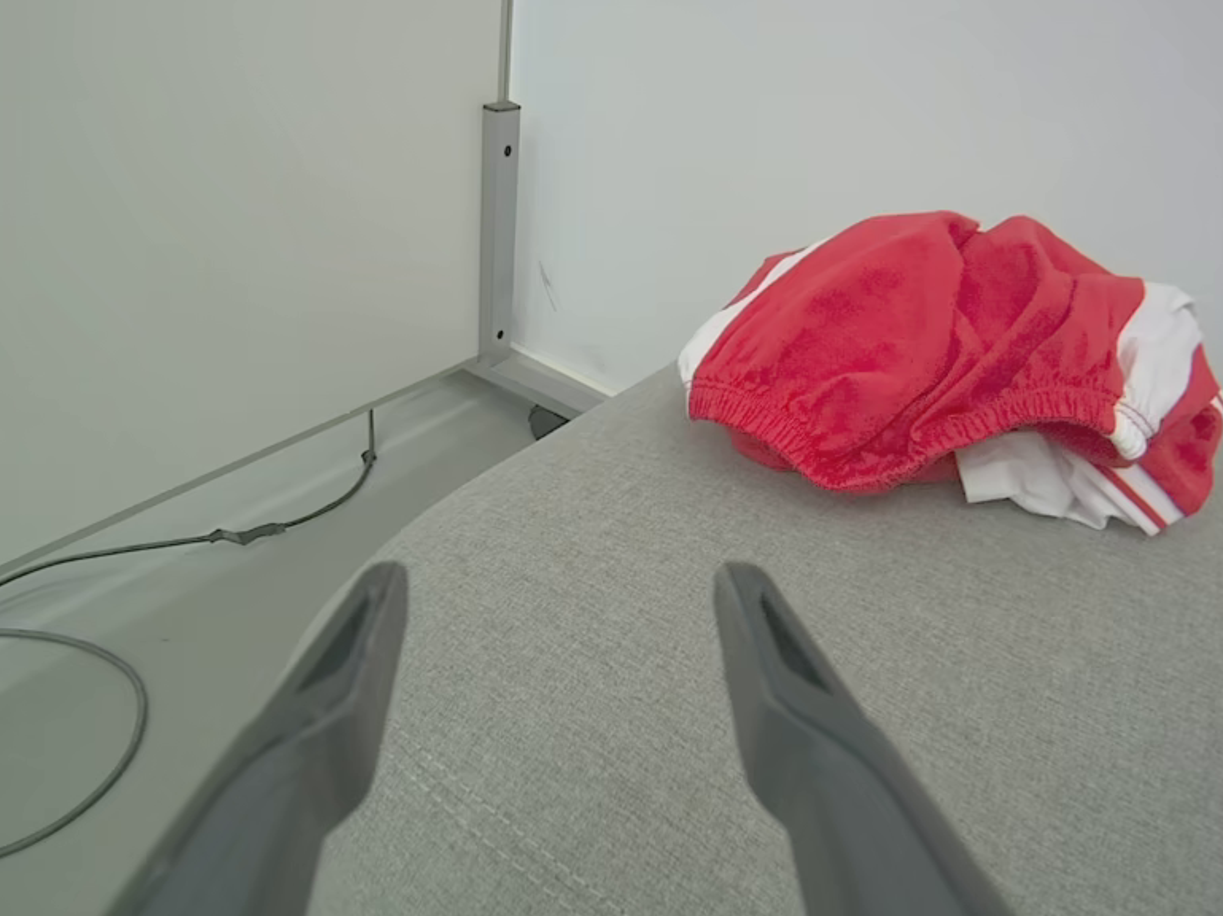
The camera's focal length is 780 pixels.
Please tell me how long the garment is. (Unit: m) Roughly is fine.
0.20
How much jaw opening does the garment require? (Unit: m) Roughly is fine.
0.11
distance from camera to the garment? (Unit: m) Roughly is fine.
0.30
